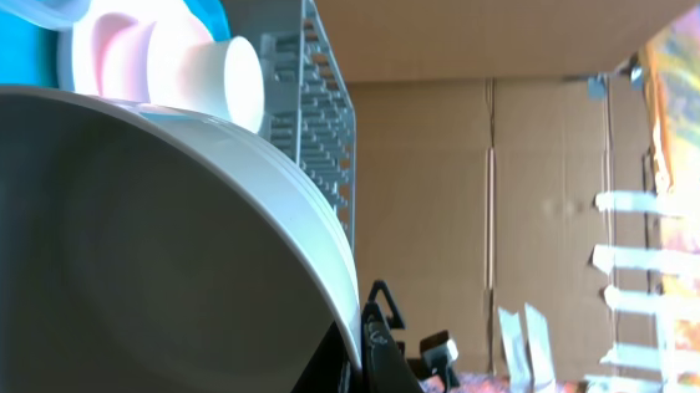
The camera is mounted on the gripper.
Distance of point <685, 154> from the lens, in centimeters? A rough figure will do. 103 centimeters.
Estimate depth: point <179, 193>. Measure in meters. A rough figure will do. Estimated at 0.13 meters.
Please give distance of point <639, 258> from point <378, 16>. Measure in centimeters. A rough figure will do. That's roughly 88 centimeters.
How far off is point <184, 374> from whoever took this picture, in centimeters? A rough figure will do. Maybe 14 centimeters.
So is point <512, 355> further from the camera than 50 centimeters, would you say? Yes
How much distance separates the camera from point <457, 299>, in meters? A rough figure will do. Close to 1.04 meters.
